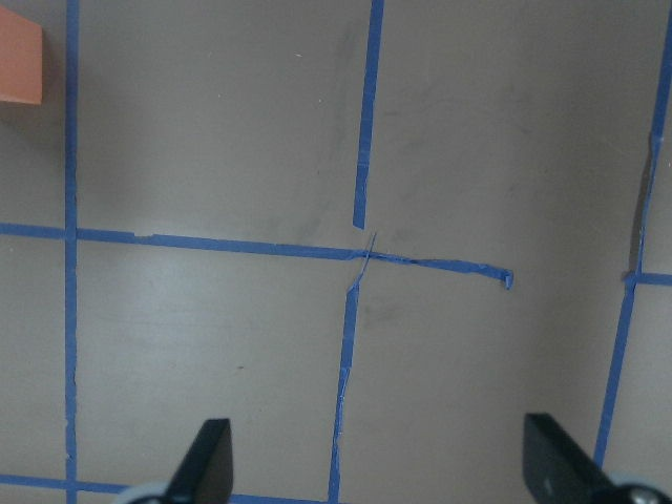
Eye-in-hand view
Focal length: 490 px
As far as I can tell, the orange block is 36.8 centimeters from the camera.
To center the orange block on the tool axis, the gripper moves 25.6 centimeters left and 20.2 centimeters up.
